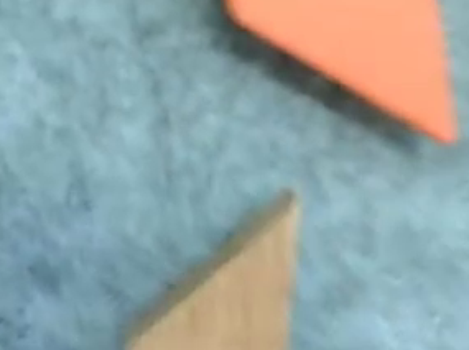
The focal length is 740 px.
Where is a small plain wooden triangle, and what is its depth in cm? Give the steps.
Pixel: (227, 340)
Endpoints: (139, 318), (288, 335)
Size in the image = √((288 − 139)² + (335 − 318)²) = 150 px
True size ≈ 2.3 cm
Distance = focal length × true size ÷ size in the image = 740 × 2.3 ÷ 150 = 11.3 cm
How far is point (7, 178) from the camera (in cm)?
11.2
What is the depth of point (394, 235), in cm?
11.5
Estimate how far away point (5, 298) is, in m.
0.12
